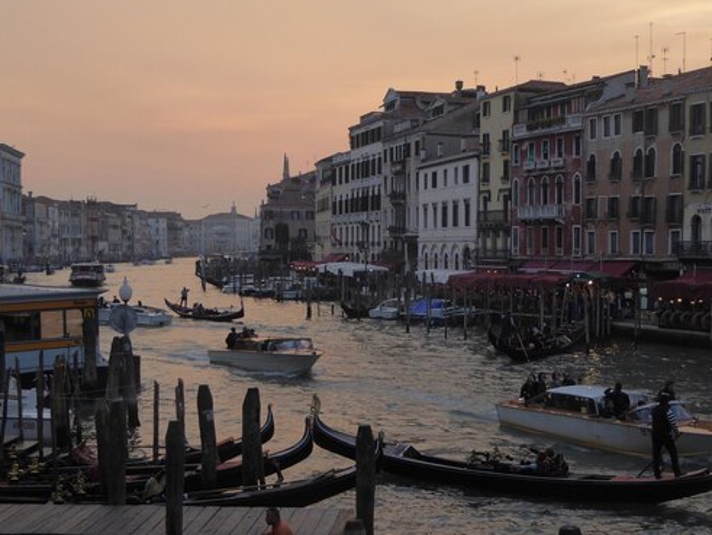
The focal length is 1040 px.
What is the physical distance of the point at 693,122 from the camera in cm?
4188

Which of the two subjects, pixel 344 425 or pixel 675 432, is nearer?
pixel 675 432

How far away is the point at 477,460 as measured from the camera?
16.3 m

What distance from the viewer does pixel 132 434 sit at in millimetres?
21521

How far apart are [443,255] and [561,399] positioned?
43324 mm

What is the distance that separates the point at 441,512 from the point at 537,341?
1962cm

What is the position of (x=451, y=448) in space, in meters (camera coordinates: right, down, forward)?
(1.85, 3.50, 20.07)

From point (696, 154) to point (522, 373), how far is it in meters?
15.9

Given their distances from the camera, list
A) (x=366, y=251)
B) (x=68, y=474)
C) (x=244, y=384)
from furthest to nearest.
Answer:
(x=366, y=251)
(x=244, y=384)
(x=68, y=474)

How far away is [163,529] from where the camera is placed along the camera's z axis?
1150 cm

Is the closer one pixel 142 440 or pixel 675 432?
pixel 675 432

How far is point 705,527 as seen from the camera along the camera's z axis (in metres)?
14.6

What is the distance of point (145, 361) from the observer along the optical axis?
36063 mm

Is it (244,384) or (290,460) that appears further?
(244,384)

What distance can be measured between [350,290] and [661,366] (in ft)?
121

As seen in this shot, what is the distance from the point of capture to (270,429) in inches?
731

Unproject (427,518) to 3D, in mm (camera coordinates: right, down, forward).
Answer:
(1035, 3655, 15144)

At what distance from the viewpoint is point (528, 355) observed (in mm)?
33580

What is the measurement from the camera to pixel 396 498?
16.1m

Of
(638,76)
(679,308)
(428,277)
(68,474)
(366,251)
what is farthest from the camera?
(366,251)

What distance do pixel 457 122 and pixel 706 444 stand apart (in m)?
49.9

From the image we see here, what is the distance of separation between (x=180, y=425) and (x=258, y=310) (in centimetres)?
5072

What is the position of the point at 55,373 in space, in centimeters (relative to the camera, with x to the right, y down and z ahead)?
(-540, 191, 1898)
